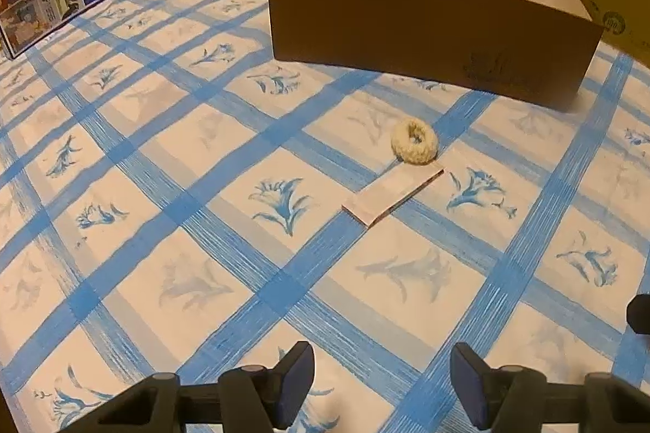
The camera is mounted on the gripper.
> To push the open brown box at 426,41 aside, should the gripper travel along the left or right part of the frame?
right
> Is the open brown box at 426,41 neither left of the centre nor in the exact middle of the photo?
yes
